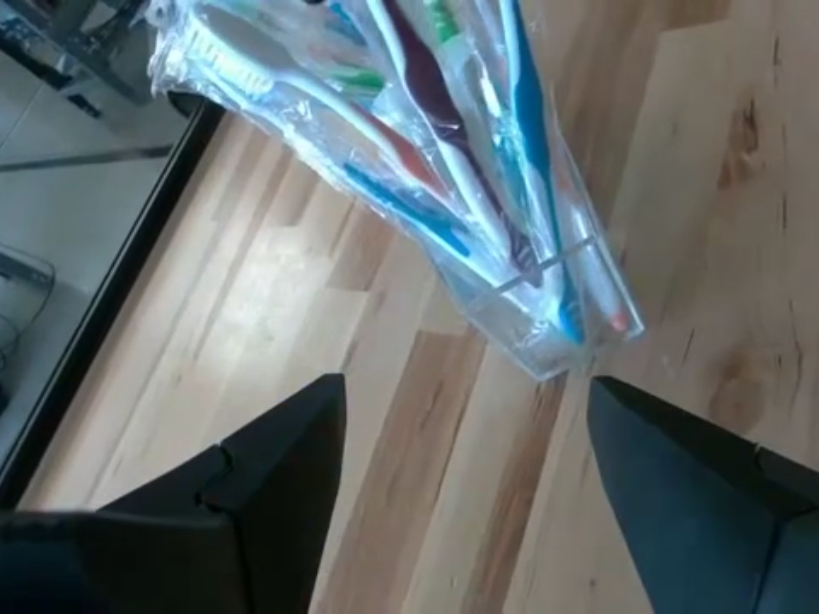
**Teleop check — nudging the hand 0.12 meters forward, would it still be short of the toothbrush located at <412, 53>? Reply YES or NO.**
NO

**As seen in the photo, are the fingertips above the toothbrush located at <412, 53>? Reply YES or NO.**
NO.

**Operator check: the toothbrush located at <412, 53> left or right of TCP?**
For the toothbrush located at <412, 53>, it's left.

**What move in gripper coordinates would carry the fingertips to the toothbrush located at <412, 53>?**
You'd move 0.011 meters to the left, 0.073 meters up and 0.094 meters forward.

